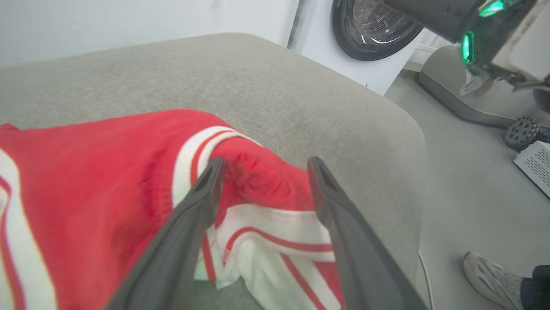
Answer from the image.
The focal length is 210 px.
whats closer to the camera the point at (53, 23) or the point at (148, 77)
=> point at (148, 77)
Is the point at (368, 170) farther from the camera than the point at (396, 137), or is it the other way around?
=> point at (396, 137)
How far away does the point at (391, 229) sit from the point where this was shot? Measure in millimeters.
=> 196
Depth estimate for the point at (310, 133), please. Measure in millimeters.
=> 256
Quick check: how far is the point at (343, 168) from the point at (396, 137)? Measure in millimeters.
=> 143
